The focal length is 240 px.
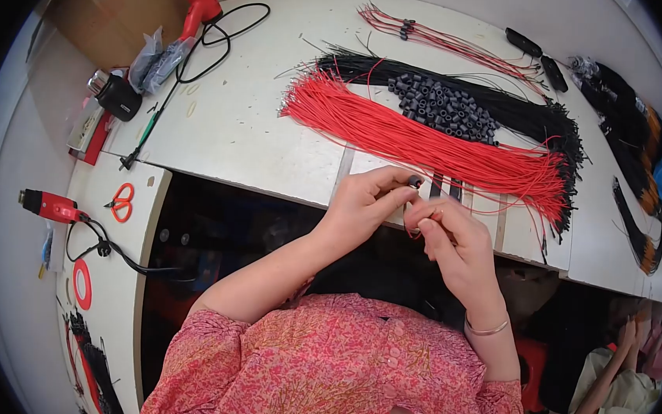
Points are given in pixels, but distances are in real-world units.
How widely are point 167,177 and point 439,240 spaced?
46.1 centimetres

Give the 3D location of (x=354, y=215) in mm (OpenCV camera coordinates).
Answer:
(24, 9, 251)

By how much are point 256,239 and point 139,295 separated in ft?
2.191

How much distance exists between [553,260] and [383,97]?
393 millimetres

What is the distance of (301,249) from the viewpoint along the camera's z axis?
27.8 cm

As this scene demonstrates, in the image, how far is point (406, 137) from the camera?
12.49 inches

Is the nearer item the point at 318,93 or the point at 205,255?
the point at 318,93

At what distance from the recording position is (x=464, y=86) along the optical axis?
1.068ft

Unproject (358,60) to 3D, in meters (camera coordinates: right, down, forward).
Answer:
(0.043, -0.242, 0.342)

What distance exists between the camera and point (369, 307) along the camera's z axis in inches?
12.54

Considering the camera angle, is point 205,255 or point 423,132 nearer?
point 423,132

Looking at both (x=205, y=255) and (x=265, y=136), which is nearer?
(x=265, y=136)

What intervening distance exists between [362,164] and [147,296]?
85.2 centimetres

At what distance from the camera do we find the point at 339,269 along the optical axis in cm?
38.7

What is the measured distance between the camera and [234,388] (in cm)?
14.7

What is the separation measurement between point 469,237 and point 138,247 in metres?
0.524

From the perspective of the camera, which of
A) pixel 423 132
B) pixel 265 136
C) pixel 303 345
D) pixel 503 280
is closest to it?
pixel 303 345

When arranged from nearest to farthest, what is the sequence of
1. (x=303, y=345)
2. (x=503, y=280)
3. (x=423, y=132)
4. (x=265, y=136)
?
(x=303, y=345), (x=423, y=132), (x=265, y=136), (x=503, y=280)

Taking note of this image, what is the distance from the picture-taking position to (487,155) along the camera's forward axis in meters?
0.293

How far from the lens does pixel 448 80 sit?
0.334 metres

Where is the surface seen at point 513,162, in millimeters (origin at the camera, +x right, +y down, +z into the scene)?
(280, -73, 287)

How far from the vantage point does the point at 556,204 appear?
0.883ft

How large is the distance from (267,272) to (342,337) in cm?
12.1
